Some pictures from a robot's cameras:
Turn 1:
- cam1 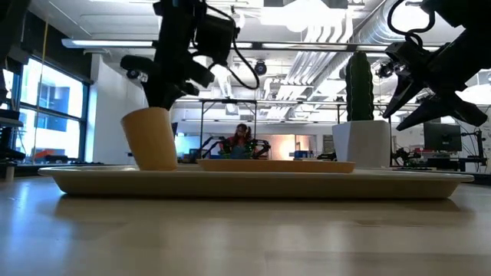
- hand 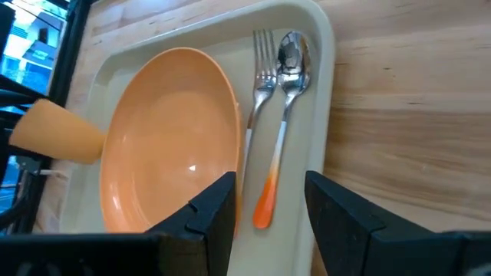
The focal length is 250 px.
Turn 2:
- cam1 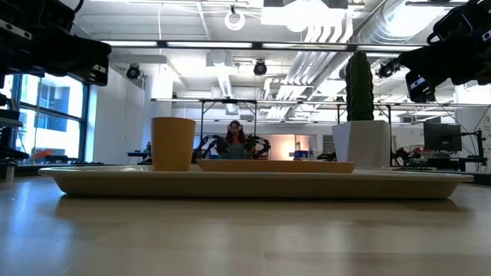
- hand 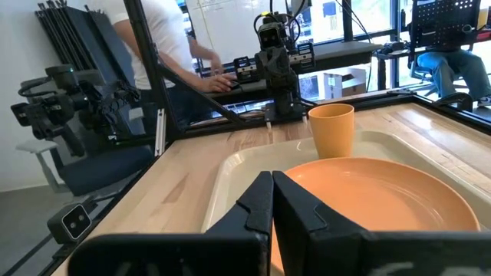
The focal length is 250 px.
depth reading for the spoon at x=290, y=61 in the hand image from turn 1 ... 23.4 centimeters
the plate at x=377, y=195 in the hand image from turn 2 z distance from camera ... 36.1 centimeters
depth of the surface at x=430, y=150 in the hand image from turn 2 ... 45.5 centimeters
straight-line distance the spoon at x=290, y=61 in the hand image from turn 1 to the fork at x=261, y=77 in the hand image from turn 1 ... 3.6 centimeters
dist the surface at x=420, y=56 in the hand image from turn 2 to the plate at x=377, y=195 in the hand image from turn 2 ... 329.8 centimeters
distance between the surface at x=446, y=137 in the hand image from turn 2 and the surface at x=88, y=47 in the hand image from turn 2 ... 292.0 centimeters
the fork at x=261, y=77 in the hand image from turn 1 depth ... 25.6 centimeters
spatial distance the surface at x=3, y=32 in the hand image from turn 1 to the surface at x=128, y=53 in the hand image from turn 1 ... 62.5 centimeters
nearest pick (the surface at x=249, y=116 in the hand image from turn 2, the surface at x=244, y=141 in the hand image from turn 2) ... the surface at x=244, y=141 in the hand image from turn 2
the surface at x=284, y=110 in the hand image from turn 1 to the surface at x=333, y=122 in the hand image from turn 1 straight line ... 4.9 centimeters
